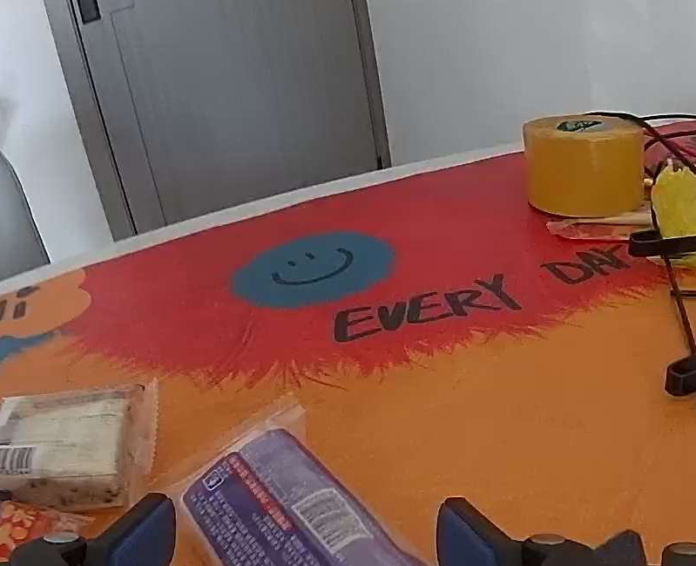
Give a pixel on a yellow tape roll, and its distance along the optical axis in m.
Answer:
[581, 165], 0.374 m

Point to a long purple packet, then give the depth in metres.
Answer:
[285,501], 0.178 metres

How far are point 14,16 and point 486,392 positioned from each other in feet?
5.810

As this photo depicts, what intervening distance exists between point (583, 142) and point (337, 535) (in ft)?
0.969

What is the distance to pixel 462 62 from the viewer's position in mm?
1364

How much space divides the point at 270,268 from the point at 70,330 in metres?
0.127

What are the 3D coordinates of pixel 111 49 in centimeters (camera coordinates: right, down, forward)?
(-64.2, -66.5, 165.3)

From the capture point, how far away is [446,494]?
21.2 cm

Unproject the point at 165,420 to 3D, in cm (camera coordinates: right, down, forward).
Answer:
(-7.9, 5.9, 27.1)

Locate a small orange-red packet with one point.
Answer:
(23, 527)

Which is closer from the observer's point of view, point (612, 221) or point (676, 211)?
point (676, 211)

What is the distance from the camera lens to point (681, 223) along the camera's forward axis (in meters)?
0.322

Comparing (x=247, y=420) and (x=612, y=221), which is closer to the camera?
(x=247, y=420)

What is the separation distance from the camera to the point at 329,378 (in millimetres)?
283

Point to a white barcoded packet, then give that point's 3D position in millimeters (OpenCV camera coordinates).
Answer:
[63, 444], at (-107, 59, 223)

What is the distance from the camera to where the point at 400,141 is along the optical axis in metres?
1.896

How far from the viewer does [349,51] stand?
187.1 cm

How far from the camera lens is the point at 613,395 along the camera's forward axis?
243 mm

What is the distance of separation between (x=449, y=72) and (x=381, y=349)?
126.8 cm

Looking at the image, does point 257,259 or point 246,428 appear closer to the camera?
point 246,428

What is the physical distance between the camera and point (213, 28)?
5.656 ft
